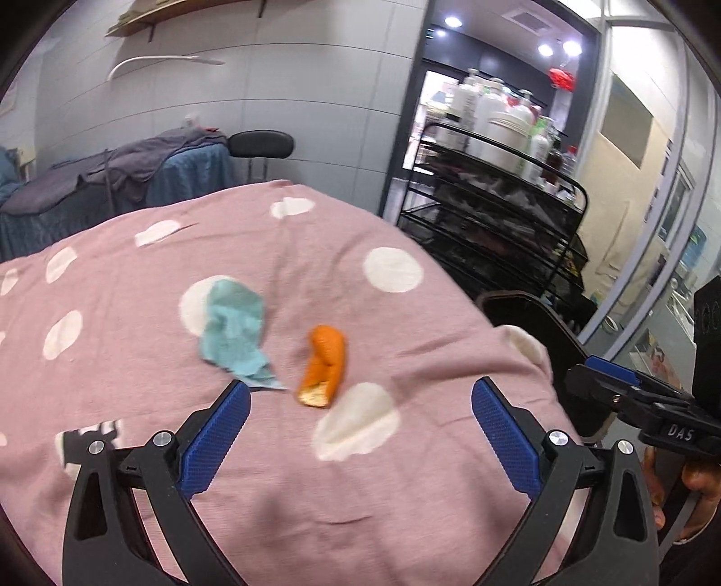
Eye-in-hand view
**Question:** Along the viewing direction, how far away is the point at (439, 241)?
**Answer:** 80.3 cm.

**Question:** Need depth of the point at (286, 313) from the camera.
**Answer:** 26.5 cm.

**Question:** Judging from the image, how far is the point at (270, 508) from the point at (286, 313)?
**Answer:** 18.5 cm.

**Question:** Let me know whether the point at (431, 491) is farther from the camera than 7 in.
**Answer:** No.

